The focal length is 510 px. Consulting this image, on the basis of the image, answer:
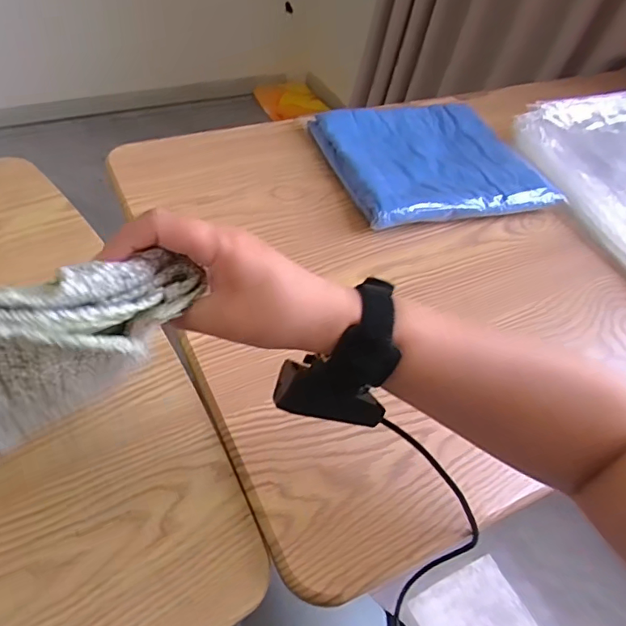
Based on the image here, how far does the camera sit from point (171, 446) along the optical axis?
428mm

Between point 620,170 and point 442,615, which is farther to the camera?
point 442,615

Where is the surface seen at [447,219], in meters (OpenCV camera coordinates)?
(0.165, -0.117, 0.655)

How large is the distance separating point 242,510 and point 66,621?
14.2 cm

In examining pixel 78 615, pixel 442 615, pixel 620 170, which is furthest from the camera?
pixel 442 615

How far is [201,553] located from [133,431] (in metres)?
0.12

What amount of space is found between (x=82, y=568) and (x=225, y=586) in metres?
0.10

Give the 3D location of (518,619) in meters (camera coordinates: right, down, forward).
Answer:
(0.427, 0.644, 1.114)

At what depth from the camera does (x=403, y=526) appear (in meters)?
0.41

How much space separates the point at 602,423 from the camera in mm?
317

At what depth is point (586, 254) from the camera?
69.0 cm

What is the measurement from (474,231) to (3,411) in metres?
0.57

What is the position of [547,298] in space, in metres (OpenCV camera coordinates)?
(0.262, -0.017, 0.604)

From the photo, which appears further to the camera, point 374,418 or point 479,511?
point 479,511

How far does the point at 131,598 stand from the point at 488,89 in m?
1.40

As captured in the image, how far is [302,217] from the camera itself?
2.071ft

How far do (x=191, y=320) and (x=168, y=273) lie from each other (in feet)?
0.10

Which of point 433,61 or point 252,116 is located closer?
point 433,61

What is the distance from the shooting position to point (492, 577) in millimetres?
1136

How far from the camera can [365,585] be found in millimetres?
380

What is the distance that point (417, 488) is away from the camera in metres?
0.43

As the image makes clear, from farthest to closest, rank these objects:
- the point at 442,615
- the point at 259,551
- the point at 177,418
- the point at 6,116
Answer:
the point at 6,116 > the point at 442,615 > the point at 177,418 > the point at 259,551

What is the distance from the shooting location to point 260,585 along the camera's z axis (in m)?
0.38
